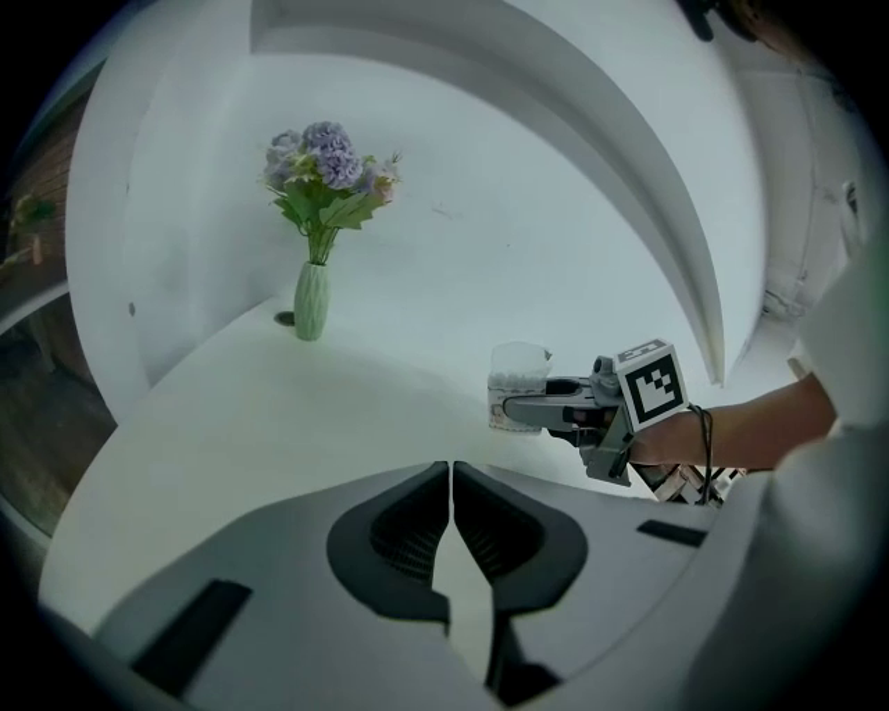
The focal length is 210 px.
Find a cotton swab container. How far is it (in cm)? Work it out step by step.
Pixel: (520, 367)
Opposite edges: (487, 382), (545, 391)
Size in the image = sqrt((545 - 487)^2 + (391 - 382)^2) = 59 px
True size: about 6.9 cm
Distance = focal length * true size / size in the image = 210 * 6.9 / 59 = 24.6 cm
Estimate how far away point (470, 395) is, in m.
0.38
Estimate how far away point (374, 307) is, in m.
0.46
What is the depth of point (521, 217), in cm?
43.0
